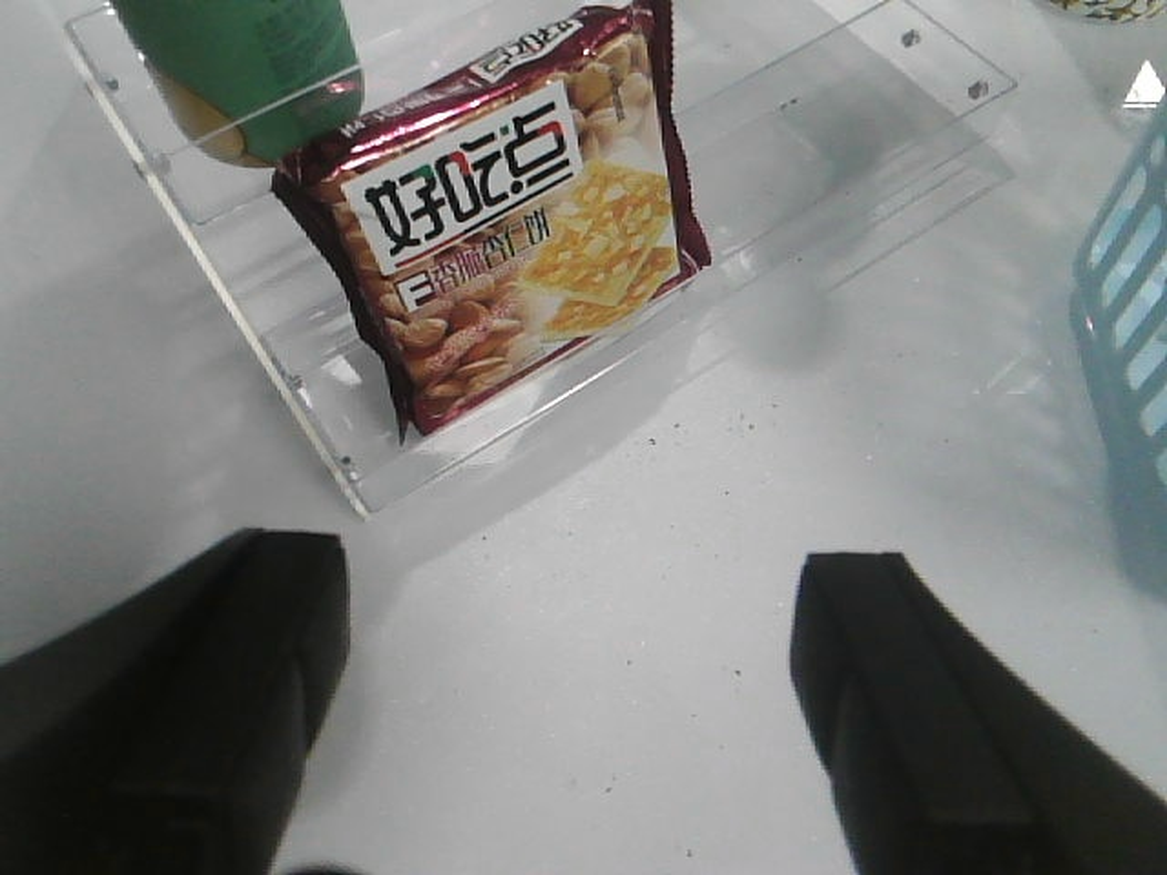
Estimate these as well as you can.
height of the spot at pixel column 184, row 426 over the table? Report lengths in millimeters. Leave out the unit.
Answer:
0
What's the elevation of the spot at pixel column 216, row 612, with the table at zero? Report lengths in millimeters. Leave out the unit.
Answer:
231
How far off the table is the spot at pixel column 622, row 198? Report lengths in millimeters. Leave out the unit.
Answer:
72
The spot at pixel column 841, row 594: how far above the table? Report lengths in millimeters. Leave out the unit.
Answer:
225
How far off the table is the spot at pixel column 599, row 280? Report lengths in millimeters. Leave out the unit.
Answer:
45
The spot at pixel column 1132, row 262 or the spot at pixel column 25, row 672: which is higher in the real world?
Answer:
spot at pixel column 25, row 672
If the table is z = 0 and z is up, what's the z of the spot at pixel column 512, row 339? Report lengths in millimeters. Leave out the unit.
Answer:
41
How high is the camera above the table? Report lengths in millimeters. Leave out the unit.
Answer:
323
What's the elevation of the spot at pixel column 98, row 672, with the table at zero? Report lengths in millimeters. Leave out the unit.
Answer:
244
